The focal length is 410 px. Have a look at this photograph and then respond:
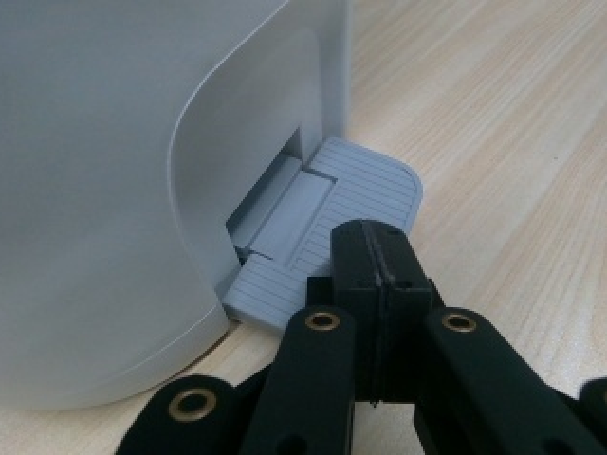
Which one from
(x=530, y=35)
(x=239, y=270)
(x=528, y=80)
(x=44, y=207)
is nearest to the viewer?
(x=44, y=207)

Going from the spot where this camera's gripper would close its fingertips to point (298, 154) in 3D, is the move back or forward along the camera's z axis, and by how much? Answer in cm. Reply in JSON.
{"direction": "forward", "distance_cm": 2.2}

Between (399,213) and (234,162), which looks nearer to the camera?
(234,162)

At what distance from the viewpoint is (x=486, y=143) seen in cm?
15.8

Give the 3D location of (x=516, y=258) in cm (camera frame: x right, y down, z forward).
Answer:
(6.8, 1.0, 12.6)

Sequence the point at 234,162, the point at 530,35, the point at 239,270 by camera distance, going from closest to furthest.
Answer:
1. the point at 234,162
2. the point at 239,270
3. the point at 530,35

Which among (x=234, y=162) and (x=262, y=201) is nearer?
(x=234, y=162)

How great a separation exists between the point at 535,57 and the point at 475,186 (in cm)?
9.2

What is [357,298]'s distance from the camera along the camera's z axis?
0.075 m

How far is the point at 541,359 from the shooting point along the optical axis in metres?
0.107

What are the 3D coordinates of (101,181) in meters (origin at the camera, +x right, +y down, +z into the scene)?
(-0.032, -0.007, 0.067)

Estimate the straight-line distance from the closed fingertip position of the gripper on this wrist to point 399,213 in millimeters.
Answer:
23

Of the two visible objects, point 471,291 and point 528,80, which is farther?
point 528,80

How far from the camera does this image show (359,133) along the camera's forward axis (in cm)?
17.0

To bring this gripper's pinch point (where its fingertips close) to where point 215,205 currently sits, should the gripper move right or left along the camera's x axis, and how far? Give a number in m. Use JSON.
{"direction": "left", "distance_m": 0.036}

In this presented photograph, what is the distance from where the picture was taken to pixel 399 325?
75 mm

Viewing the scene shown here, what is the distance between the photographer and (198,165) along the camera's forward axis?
3.19 inches

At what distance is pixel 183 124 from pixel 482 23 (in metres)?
0.203

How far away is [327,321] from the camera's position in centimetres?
7.3

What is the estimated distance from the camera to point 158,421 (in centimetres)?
5.4

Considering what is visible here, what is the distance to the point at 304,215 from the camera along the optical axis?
0.129 meters

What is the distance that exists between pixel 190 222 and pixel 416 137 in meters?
0.110

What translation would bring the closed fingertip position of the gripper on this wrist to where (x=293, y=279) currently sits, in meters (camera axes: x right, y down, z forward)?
(-0.019, 0.007, 0.004)

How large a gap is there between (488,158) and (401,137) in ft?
0.114

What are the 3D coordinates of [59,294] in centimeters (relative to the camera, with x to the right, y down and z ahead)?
(-4.4, 1.2, 7.6)

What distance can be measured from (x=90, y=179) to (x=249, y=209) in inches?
2.60
